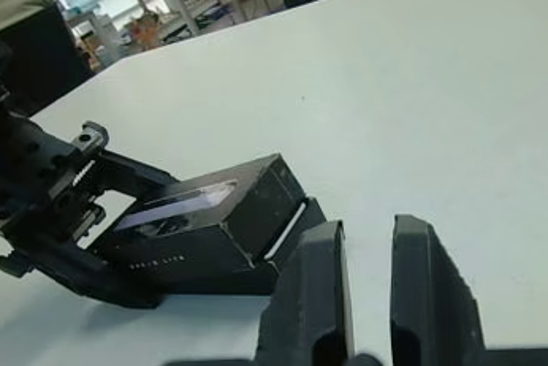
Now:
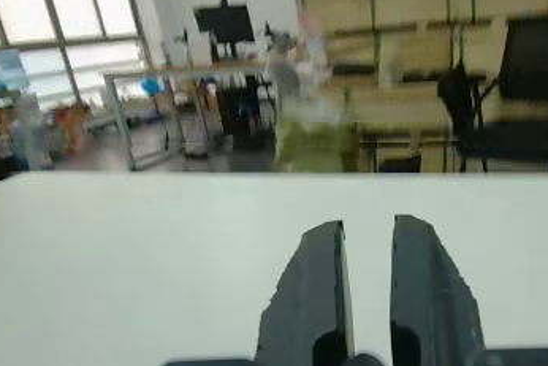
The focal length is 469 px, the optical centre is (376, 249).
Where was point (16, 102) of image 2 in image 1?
[94, 25]
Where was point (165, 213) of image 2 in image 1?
[247, 58]
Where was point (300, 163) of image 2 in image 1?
hidden
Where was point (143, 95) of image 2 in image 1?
out of view
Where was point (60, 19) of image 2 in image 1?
out of view
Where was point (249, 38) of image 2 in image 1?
out of view
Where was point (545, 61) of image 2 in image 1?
out of view
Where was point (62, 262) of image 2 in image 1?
[169, 116]
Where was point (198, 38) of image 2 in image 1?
out of view
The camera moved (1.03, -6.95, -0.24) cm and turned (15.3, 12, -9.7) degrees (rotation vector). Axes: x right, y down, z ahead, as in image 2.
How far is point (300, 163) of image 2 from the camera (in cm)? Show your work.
In image 1: hidden, so can't triangulate
Depth ≈ 247.8 cm
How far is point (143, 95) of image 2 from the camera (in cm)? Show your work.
In image 1: out of view, so can't triangulate
Depth ≈ 403.2 cm
